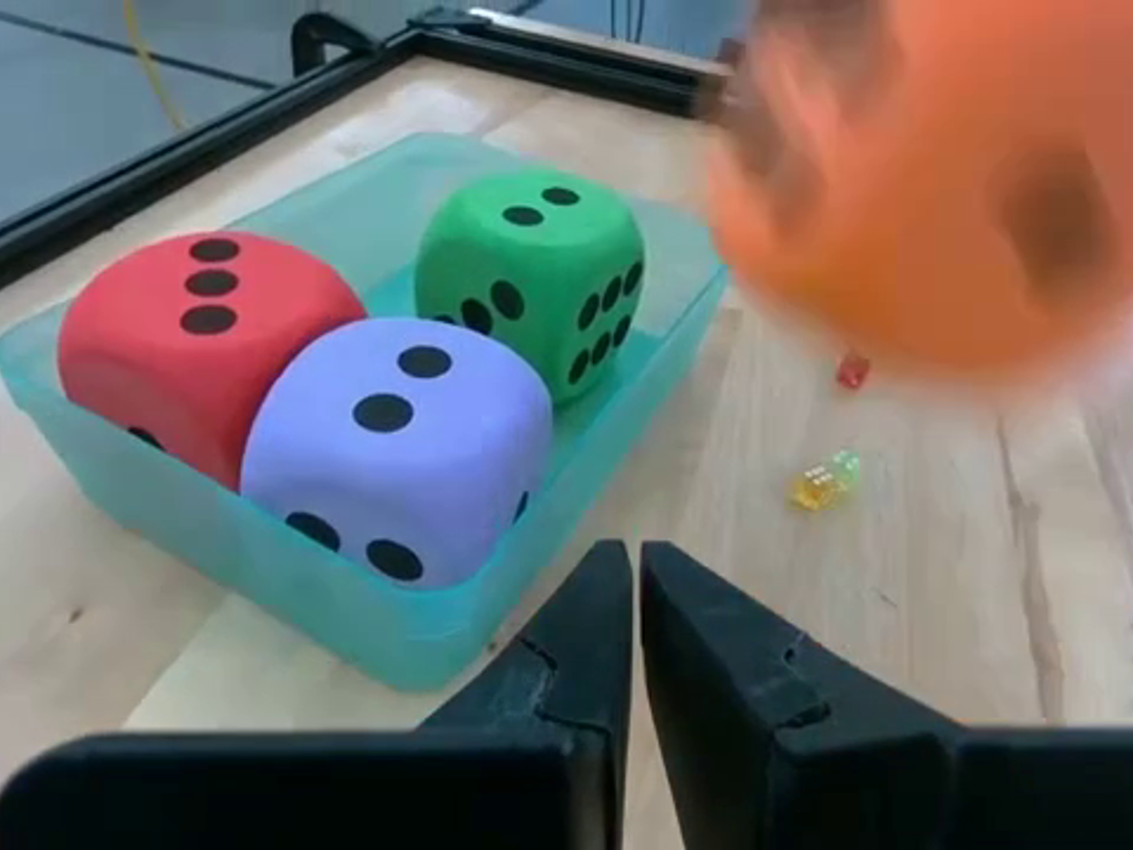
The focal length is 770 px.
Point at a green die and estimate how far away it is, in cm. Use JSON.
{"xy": [539, 265], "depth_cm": 30.0}
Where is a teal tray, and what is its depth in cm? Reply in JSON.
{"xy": [371, 619], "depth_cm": 21.9}
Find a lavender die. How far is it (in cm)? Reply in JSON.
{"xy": [404, 437], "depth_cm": 21.8}
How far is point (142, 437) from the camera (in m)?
0.249
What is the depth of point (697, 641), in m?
0.078
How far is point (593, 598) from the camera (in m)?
0.085
